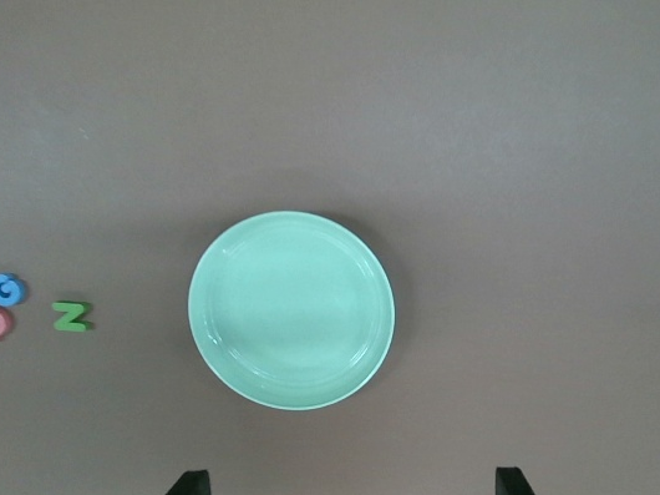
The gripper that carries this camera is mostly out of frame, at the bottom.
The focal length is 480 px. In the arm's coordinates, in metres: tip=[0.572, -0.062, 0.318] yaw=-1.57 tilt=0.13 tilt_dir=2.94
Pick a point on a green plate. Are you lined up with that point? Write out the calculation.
Green plate: pixel (290, 312)
Going straight down, the gripper lands at: (379, 284)
Offset right in the image ≈ -0.089 m
Offset up in the image ≈ -0.031 m
Image right, in the arm's axes = (cos(yaw), sin(yaw)) = (cos(-1.57), sin(-1.57)) = (0.001, -1.000)
Image up, in the arm's axes = (-sin(yaw), cos(yaw)) = (1.000, 0.001)
Move = offset right · image right + offset up · image up = -0.089 · (0.001, -1.000) + (-0.031) · (1.000, 0.001) = (-0.031, 0.089) m
Goal = tip + move = (0.572, -0.062) + (-0.031, 0.089) = (0.541, 0.027) m
Length of the move = √((-0.031)² + 0.089²) = 0.094 m
Lined up (within 0.02 m)? 0.094 ≥ 0.02, so no
